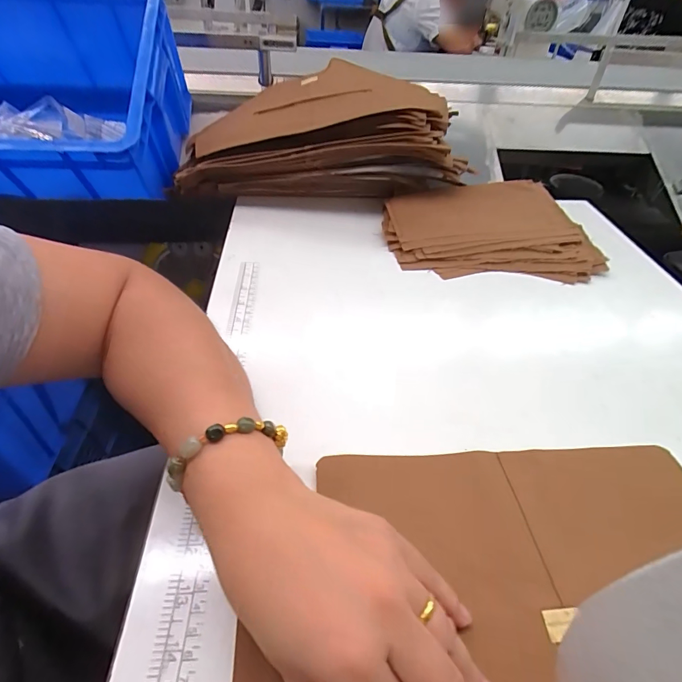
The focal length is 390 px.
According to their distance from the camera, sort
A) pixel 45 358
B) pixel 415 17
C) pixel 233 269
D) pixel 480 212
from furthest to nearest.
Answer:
pixel 415 17 → pixel 480 212 → pixel 233 269 → pixel 45 358

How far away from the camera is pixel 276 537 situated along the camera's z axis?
0.185 metres

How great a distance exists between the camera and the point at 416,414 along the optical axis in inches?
20.88

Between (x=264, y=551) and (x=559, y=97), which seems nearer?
(x=264, y=551)

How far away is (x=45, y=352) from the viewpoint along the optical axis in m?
0.263

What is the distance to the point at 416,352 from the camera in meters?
0.510

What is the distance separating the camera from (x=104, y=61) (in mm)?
679

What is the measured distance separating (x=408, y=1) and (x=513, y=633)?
6.603 ft

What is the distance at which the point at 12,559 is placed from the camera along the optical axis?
0.314 m

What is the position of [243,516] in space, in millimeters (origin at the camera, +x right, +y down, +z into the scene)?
(-48, 86, 193)

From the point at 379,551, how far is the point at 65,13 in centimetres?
87.6

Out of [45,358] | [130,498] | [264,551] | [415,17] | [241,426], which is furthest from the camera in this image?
[415,17]

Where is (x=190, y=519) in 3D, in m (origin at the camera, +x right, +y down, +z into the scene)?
(-0.095, 0.113, 0.248)

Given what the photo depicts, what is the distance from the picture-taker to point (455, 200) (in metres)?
0.526

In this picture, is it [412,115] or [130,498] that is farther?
[412,115]

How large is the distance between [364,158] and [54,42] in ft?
1.936

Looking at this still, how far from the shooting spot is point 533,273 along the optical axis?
463 millimetres

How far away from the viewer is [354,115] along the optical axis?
1.755 feet

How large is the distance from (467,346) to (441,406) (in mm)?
90

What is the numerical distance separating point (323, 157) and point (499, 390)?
1.218 ft

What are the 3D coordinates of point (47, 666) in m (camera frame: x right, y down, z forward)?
(-0.232, 0.258, 0.311)

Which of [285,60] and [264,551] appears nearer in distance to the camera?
[264,551]

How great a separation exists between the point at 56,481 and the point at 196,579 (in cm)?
27.4
